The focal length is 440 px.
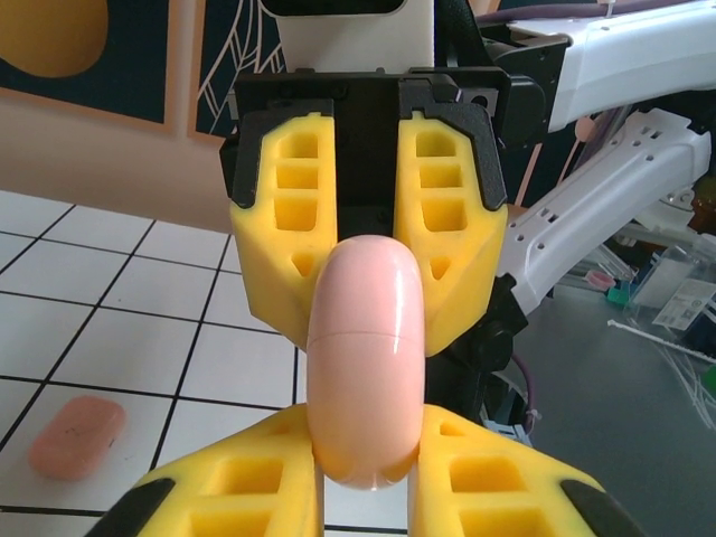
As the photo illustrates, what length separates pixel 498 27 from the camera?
0.265 metres

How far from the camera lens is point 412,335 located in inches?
2.84

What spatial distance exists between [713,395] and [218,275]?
26.35 inches

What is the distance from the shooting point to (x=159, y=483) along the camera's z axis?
2.43 inches

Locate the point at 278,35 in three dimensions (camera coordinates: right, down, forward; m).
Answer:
(-0.098, -0.298, 0.556)

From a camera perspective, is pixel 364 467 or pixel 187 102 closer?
pixel 364 467

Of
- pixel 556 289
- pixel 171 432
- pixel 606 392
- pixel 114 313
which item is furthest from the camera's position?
pixel 556 289

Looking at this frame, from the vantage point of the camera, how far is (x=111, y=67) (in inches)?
22.03

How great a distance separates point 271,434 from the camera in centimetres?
7.6

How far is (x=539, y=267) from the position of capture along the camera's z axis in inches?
14.11

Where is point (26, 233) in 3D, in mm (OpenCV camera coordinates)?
(-375, -43, 499)

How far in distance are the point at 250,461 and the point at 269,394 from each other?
1.130ft

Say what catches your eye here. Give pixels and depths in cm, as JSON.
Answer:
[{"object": "pink pod", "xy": [367, 358], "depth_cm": 6.9}, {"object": "salmon case", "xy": [76, 436], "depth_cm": 29.8}]

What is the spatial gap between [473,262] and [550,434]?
42.5cm

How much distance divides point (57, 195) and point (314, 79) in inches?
25.46

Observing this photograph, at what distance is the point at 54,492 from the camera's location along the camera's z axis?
28.4 cm

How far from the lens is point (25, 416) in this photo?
32.1cm

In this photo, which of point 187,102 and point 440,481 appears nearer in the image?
point 440,481
